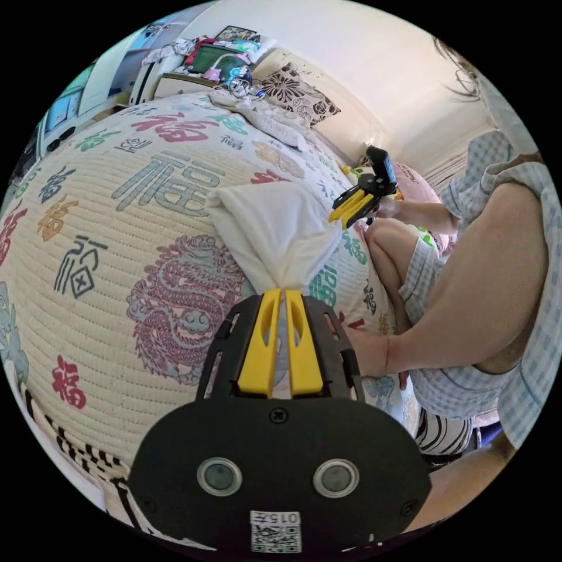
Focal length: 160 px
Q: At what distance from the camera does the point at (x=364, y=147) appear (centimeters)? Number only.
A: 138.5
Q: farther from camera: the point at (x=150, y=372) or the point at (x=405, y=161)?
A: point at (x=405, y=161)
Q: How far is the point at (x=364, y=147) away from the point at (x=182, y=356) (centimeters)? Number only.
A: 237.3
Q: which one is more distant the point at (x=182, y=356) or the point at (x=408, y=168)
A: point at (x=408, y=168)
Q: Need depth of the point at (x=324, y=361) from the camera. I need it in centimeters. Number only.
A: 7.0
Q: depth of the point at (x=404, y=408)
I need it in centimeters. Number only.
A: 38.8
